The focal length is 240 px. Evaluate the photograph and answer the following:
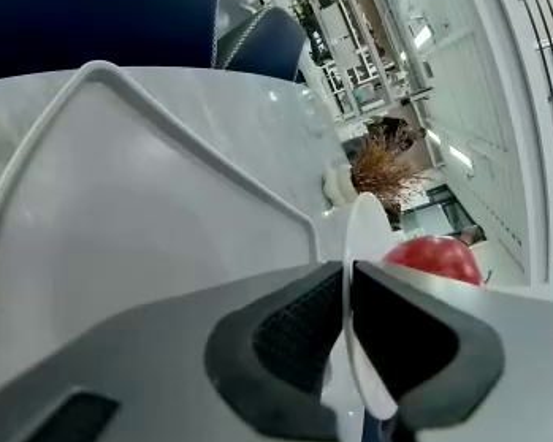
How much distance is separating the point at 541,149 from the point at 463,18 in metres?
2.035

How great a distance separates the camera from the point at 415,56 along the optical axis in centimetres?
170.7

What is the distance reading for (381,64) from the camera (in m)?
1.879

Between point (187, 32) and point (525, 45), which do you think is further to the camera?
point (525, 45)

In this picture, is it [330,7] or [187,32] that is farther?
[330,7]

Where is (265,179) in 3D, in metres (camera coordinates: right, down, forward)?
(-0.019, -0.066, 0.395)

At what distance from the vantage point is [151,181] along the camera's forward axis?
0.211 meters

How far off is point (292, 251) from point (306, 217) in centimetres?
6.4

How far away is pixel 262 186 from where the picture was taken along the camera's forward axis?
320mm

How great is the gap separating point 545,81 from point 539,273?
9.011ft

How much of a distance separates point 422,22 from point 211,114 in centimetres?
434.8

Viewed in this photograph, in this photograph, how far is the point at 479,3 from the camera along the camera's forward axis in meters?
1.094

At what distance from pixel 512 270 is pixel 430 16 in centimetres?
452.3

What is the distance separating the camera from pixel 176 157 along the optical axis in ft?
0.767

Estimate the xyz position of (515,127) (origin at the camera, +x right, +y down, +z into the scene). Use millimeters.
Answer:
(2469, -827, 1564)

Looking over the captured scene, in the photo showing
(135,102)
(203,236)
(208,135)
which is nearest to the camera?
(135,102)

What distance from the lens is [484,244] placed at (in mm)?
3487

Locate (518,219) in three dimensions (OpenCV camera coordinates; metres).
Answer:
(3.168, 0.227, 2.250)

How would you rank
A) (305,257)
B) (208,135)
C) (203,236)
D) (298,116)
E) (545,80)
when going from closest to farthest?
(203,236), (208,135), (305,257), (298,116), (545,80)

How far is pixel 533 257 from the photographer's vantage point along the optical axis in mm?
2210

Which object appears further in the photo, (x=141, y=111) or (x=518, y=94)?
(x=518, y=94)

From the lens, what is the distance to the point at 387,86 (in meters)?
2.004

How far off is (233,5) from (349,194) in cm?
243.9
